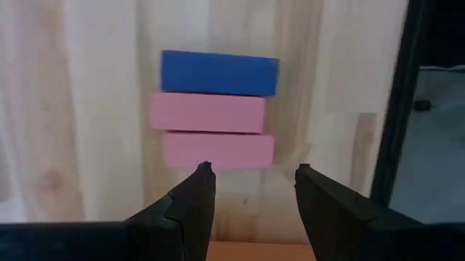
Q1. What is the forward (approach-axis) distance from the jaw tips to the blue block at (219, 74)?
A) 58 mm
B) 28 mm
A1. A

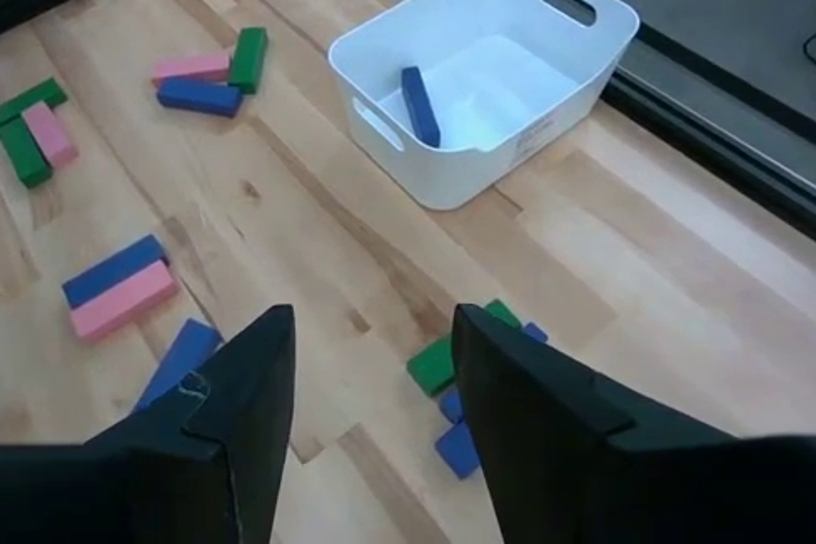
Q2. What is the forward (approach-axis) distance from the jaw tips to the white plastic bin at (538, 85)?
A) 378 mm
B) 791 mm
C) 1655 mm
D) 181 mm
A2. A

